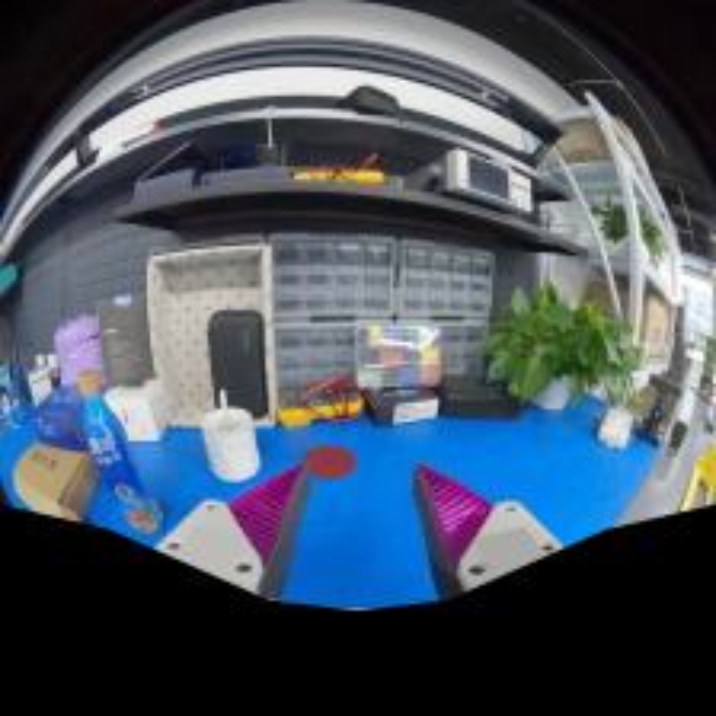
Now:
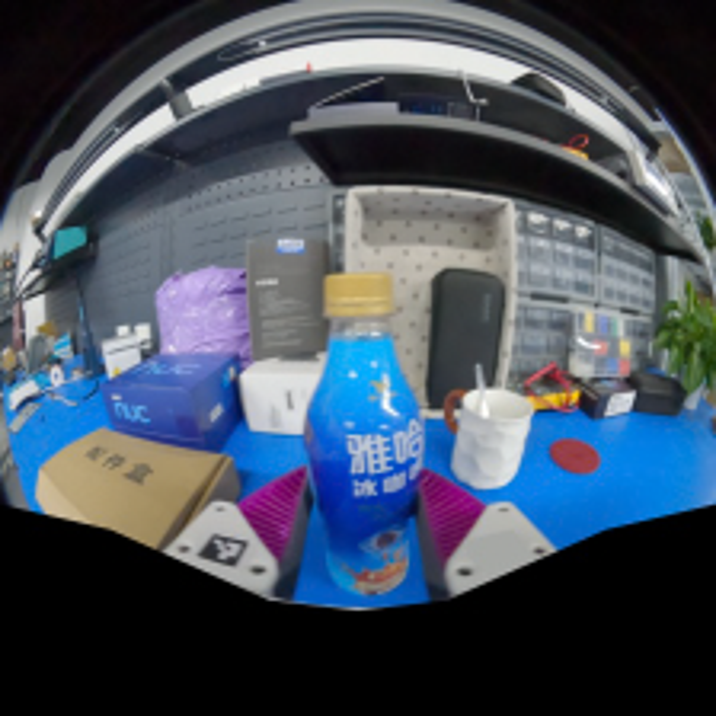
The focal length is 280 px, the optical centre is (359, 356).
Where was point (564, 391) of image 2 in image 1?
[340, 402]
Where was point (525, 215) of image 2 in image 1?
[305, 247]
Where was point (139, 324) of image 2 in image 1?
[49, 354]
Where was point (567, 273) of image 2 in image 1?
[353, 293]
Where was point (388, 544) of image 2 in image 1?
[126, 492]
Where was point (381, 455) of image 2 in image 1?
[99, 444]
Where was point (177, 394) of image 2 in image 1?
[66, 417]
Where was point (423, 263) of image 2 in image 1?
[210, 305]
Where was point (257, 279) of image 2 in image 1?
[104, 329]
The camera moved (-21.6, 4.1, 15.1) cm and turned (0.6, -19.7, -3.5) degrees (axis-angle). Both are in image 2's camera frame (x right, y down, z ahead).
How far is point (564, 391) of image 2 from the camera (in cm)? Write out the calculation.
Match in image 1: (340, 402)
Lens distortion: too large to triangulate
Estimated depth ~ 39.5 cm
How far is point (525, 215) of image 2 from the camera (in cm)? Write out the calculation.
Match in image 1: (305, 247)
Lens distortion: too large to triangulate
Estimated depth ~ 40.3 cm
